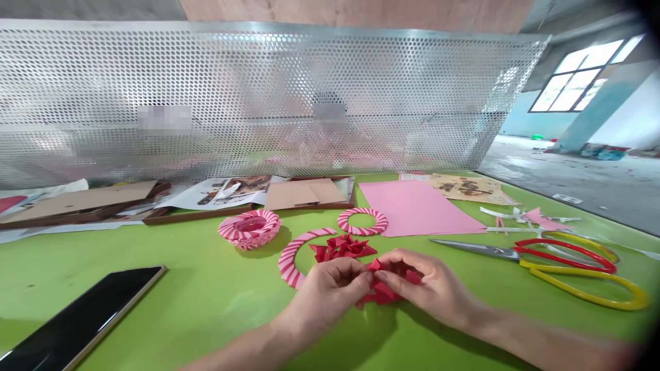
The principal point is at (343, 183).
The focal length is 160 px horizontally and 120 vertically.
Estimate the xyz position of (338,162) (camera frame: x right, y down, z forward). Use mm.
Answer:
(-23, -132, 769)

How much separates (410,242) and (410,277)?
0.098 meters

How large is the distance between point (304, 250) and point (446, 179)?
55.0 cm

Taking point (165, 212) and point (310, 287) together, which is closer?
point (310, 287)

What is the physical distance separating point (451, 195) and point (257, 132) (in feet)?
3.727

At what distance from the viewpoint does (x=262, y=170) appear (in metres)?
0.631

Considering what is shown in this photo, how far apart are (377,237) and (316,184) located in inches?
11.33

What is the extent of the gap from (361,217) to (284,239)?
0.173 metres

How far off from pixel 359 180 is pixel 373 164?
20.9cm

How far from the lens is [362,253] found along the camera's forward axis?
27.5 cm

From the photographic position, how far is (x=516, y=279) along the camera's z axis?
0.750ft

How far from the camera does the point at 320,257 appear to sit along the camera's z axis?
263 mm

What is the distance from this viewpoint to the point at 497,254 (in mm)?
263

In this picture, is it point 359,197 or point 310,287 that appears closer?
point 310,287

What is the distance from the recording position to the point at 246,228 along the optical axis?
32.8 cm

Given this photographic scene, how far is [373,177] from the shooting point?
0.597m

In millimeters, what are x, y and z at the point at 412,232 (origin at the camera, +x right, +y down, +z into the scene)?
(139, 129, 323)

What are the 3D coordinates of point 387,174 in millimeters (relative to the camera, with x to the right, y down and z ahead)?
(172, -47, 633)

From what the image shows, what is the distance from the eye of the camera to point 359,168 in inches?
28.10

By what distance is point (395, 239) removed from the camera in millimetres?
310
